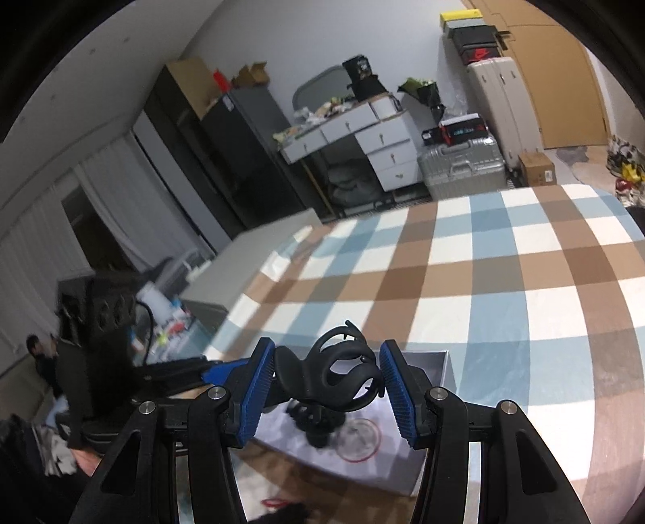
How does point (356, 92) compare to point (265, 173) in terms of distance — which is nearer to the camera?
point (356, 92)

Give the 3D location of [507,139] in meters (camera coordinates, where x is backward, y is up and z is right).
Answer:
(-0.958, 0.792, 1.003)

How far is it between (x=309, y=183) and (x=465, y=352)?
2.06m

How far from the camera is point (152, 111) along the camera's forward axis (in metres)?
1.82

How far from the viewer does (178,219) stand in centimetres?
286.3

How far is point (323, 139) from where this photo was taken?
152.8 centimetres

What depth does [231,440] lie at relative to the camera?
2.26 inches

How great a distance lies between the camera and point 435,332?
236 millimetres

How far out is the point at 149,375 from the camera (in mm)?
149

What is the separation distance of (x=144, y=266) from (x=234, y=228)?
1.36m

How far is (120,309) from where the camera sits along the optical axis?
12.9 centimetres

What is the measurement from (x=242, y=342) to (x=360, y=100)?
1611 mm

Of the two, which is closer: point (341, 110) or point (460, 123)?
point (460, 123)

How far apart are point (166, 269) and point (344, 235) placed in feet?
5.93

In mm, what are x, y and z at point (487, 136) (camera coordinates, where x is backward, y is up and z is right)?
(-913, 726, 798)

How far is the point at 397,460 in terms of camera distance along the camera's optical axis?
153 mm

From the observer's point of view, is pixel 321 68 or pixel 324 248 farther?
pixel 321 68

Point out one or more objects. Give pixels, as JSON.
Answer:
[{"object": "box", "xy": [443, 364]}]
